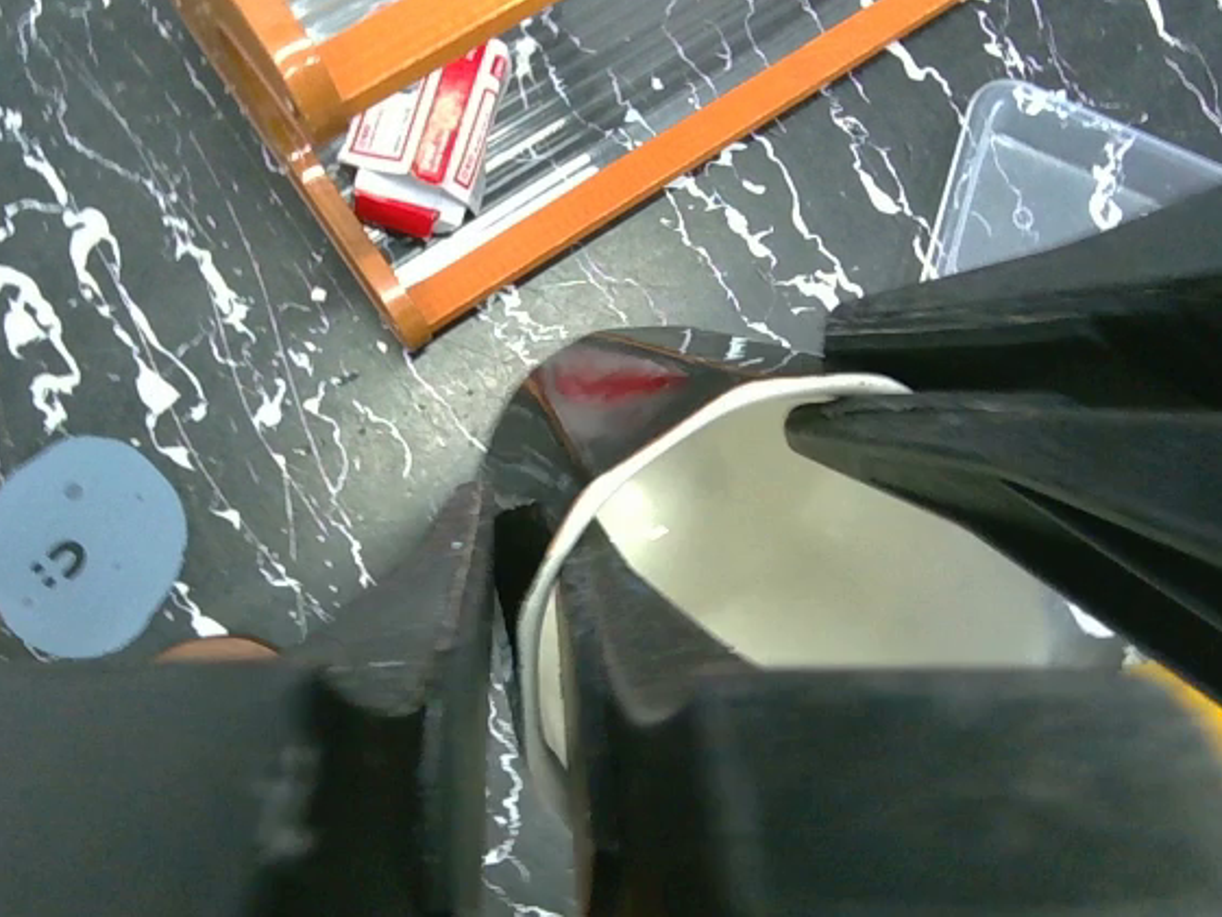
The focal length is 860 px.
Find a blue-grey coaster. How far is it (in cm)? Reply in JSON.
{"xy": [79, 541], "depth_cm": 35.0}
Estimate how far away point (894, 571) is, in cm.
15.1
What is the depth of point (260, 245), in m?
0.38
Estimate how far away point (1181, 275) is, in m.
0.08
